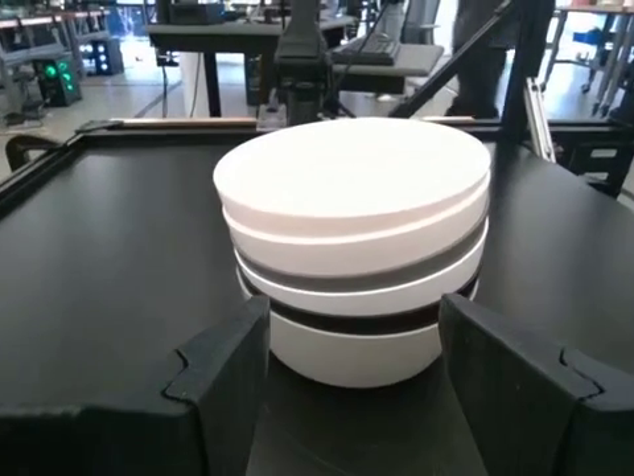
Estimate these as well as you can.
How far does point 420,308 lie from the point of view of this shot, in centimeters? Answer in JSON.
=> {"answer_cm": 21.6}
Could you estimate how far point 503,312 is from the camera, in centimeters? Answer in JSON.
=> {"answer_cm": 33.7}
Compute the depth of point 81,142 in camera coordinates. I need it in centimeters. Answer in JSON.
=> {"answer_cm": 68.7}
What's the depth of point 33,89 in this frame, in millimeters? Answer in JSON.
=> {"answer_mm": 4747}
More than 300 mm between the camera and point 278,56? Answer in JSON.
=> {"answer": true}
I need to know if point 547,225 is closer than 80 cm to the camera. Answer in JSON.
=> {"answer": true}
